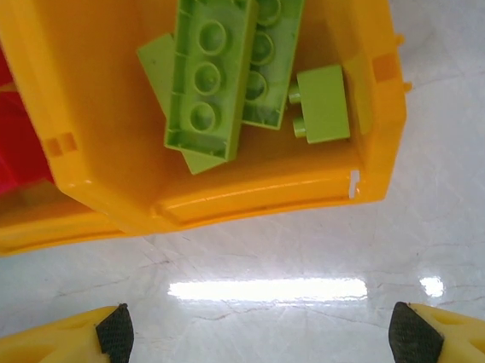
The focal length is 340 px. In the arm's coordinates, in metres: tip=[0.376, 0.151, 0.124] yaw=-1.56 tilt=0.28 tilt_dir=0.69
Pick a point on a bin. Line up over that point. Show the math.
Bin: pixel (242, 204)
Spot straight below the gripper: (292, 209)
Error right in the image ~ -0.021 m
Error up in the image ~ 0.014 m
Image right, in the arm's axes = (cos(yaw), sin(yaw)) = (cos(-1.56), sin(-1.56)) = (0.011, -1.000)
Image up, in the arm's axes = (-sin(yaw), cos(yaw)) = (1.000, 0.011)
Move = error right * image right + error up * image up = -0.021 * (0.011, -1.000) + 0.014 * (1.000, 0.011) = (0.014, 0.021) m
Goal = tip + move = (0.376, 0.151) + (0.014, 0.021) = (0.390, 0.172) m
Distance to move = sqrt(0.014**2 + 0.021**2) = 0.025 m
Lined up before moving (within 0.02 m)? 0.025 >= 0.02, so no
